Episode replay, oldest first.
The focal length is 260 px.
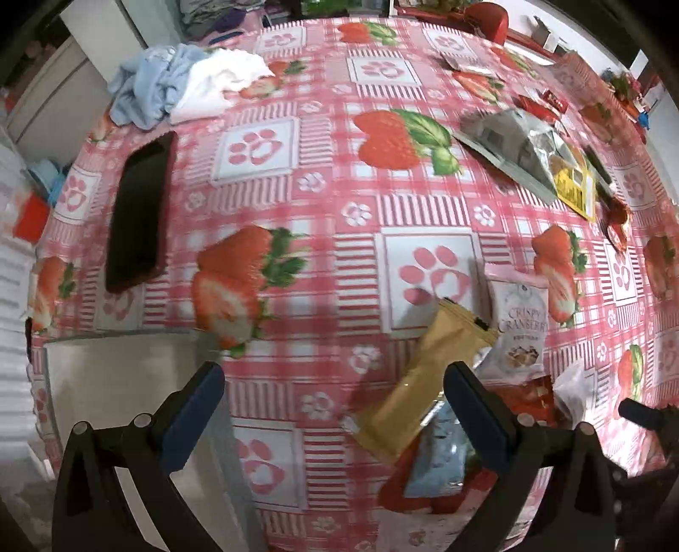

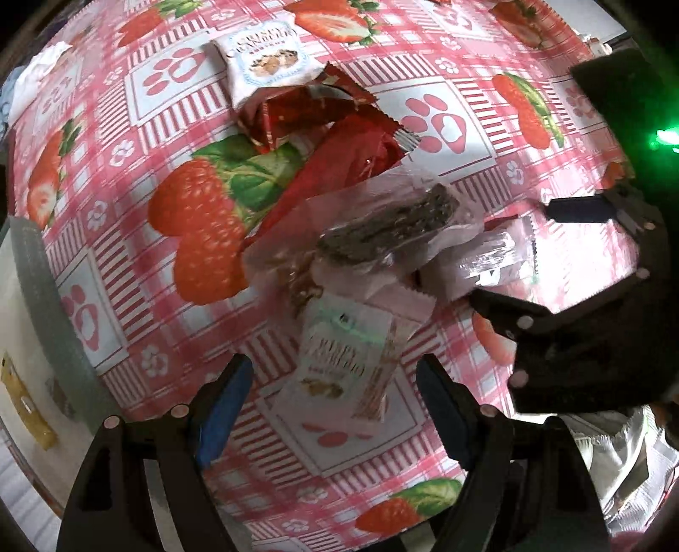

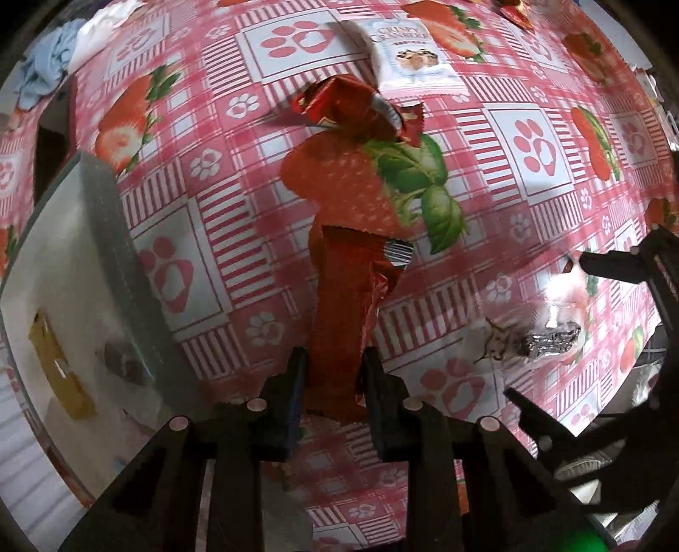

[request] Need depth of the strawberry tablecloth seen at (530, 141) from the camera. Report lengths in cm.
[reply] Close to 11.7 cm.
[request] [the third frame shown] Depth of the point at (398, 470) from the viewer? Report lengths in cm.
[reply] Looks like 13.4 cm.
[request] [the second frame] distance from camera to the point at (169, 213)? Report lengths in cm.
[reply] Looks like 10.6 cm.
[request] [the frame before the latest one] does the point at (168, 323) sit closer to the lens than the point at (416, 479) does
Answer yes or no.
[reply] Yes
